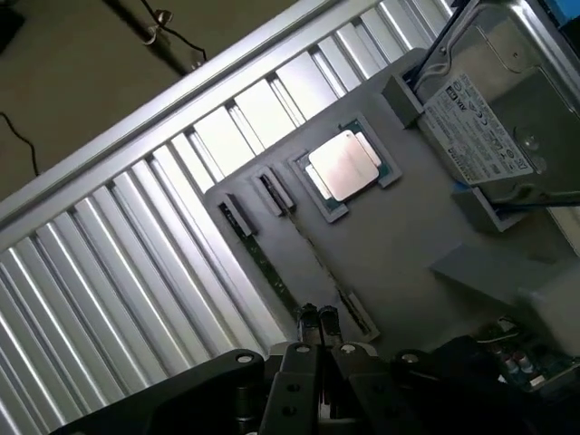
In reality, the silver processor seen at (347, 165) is 48 mm wide.
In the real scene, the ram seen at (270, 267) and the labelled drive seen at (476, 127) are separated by 163 mm, point to point.
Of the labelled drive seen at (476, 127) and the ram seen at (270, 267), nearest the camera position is the labelled drive.
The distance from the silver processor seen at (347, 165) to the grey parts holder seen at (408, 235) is 70 mm.
